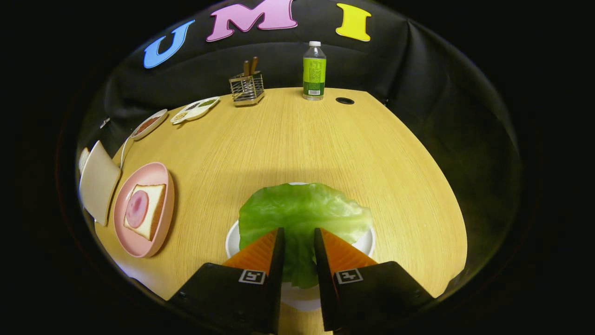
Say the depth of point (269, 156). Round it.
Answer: around 0.24 meters
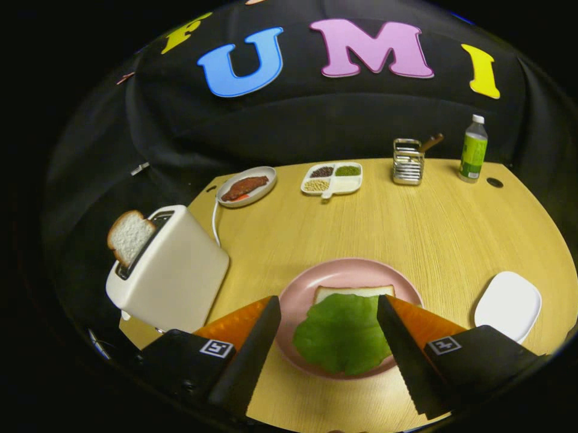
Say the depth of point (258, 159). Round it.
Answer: around 0.74 meters
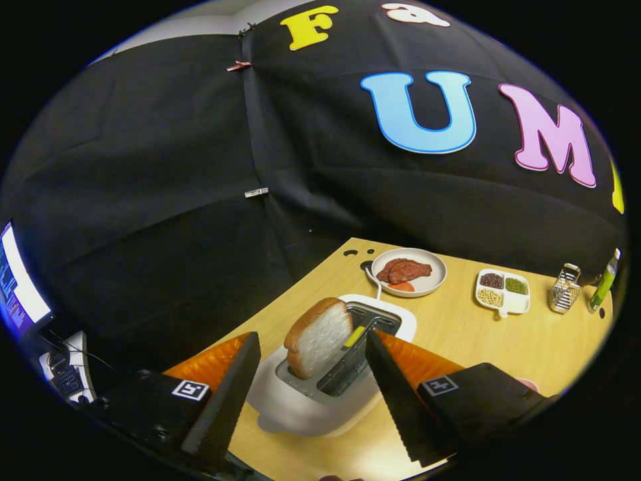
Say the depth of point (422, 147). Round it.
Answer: around 0.52 meters
